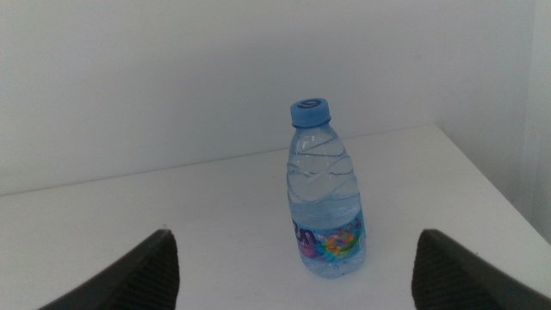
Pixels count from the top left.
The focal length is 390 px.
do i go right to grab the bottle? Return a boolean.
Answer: true
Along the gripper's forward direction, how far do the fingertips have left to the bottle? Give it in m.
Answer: Roughly 0.201 m.
